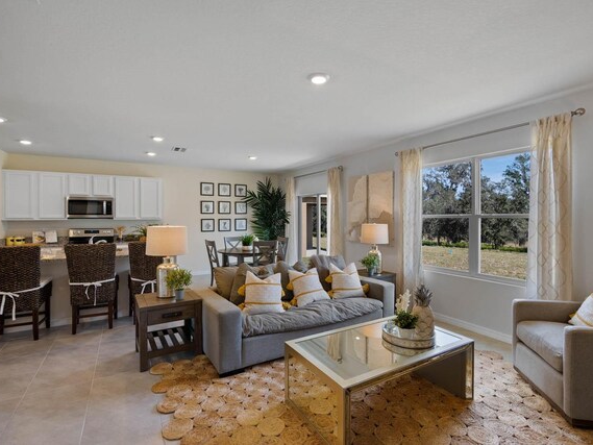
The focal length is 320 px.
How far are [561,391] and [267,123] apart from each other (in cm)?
361

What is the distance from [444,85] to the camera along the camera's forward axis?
9.00 ft

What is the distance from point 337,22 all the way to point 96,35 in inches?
58.9

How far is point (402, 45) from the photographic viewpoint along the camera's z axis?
82.2 inches

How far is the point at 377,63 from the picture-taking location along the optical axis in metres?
2.34

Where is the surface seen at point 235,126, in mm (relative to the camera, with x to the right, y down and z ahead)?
(-770, -1207, 4009)

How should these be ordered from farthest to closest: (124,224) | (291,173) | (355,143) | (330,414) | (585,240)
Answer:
(291,173)
(124,224)
(355,143)
(585,240)
(330,414)

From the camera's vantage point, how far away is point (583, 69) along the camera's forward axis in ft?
8.02

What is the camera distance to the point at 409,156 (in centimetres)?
435

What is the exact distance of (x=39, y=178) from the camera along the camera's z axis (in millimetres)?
5644

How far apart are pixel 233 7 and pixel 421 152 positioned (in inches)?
128

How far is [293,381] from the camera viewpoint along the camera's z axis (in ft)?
8.33

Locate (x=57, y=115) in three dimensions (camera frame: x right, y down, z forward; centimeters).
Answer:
(-261, -118, 353)

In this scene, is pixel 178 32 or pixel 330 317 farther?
pixel 330 317

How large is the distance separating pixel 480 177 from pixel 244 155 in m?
3.84

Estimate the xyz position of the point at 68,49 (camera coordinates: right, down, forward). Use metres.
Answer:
(-1.53, -1.16, 2.16)

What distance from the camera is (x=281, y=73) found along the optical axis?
2530mm

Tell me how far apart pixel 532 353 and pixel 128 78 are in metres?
3.88

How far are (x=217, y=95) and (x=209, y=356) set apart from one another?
2.40 meters

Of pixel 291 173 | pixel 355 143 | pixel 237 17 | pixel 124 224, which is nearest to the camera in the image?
pixel 237 17

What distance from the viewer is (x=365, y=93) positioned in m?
2.92

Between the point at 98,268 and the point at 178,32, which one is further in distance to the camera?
the point at 98,268

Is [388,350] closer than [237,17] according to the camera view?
No
